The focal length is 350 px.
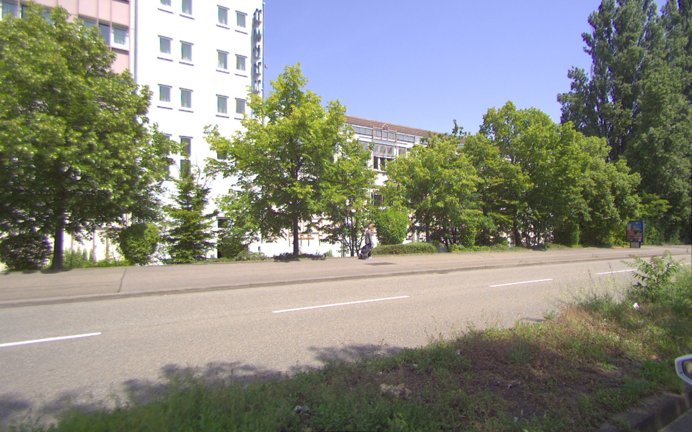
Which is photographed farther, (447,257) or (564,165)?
(564,165)

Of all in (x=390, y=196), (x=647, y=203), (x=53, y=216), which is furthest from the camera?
(x=647, y=203)

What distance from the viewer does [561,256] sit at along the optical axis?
1853cm

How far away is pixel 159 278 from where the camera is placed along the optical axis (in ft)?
33.6

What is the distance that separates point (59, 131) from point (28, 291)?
460cm

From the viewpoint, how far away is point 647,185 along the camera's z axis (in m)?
36.7

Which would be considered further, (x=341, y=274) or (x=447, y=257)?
(x=447, y=257)

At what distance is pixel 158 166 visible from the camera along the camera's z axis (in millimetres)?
14767

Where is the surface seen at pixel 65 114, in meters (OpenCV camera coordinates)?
(-8.93, -3.16, 11.20)

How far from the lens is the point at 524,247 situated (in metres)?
24.9

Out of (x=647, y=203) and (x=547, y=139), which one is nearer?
(x=547, y=139)

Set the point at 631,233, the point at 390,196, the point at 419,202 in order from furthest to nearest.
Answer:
the point at 631,233 → the point at 390,196 → the point at 419,202

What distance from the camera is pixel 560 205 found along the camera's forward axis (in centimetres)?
2451

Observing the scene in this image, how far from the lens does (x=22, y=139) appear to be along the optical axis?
10494 mm

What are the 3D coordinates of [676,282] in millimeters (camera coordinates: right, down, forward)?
(5477, 1033, 5930)

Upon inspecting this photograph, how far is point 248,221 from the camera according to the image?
605 inches

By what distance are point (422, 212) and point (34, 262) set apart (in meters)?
22.5

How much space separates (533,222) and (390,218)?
13.6m

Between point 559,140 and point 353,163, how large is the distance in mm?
15450

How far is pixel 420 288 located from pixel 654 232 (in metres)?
40.2

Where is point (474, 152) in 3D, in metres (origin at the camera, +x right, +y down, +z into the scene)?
(8.89, -4.52, 25.11)

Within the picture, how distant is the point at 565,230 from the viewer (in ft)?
94.7

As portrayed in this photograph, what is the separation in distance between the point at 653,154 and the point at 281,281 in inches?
1616
